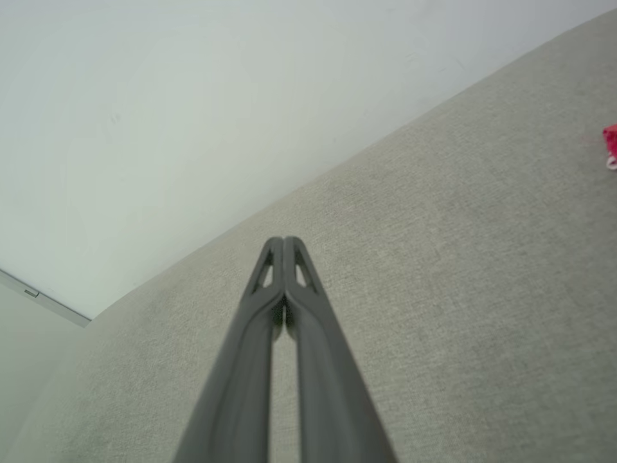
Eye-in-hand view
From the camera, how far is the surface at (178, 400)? 29.6 cm
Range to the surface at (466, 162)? 29.3 cm
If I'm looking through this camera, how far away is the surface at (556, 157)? 24.2 cm
